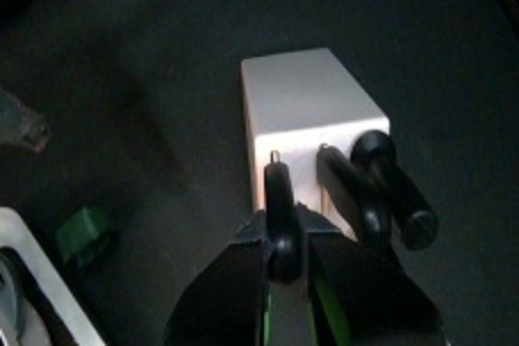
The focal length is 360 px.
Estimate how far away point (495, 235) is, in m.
0.312
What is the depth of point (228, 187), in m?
0.312
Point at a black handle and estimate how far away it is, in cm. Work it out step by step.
Pixel: (374, 153)
Edges: (362, 135), (429, 241)
Size in pixels = √((429 - 362)² + (241 - 135)²) = 125 px
Actual size ≈ 5.6 cm
Distance from the camera = focal length · actual size / size in pixels = 360 · 5.6 / 125 = 16.1 cm
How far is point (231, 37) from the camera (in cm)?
33.2
